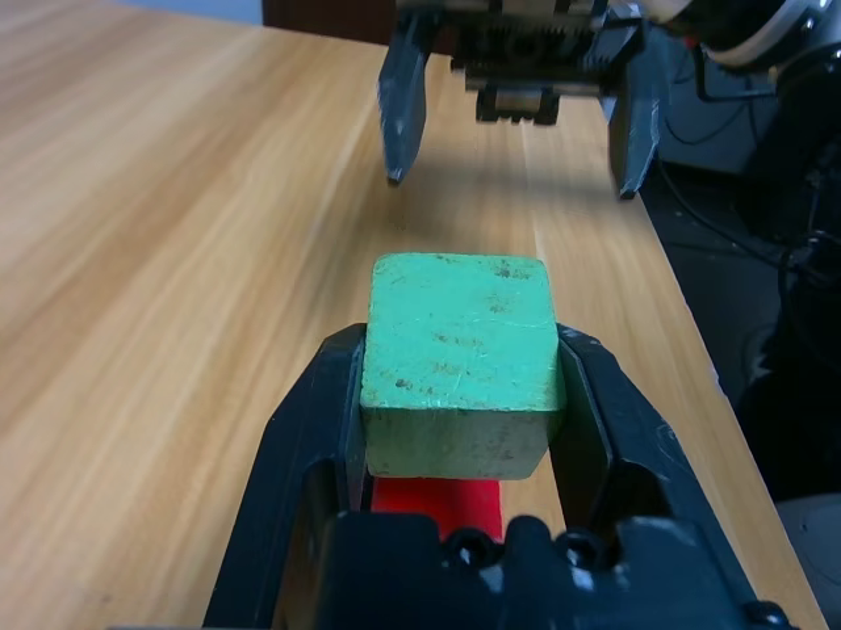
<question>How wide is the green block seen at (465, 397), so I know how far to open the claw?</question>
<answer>Looks like 1.6in.</answer>
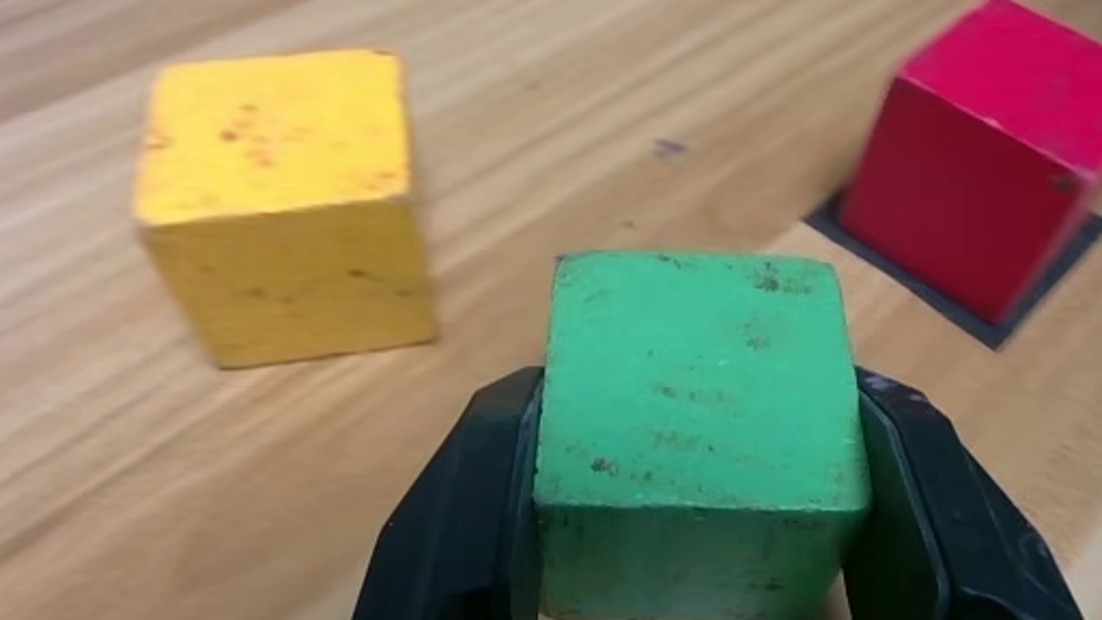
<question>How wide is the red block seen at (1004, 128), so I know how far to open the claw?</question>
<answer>Looks like 1.6in.</answer>
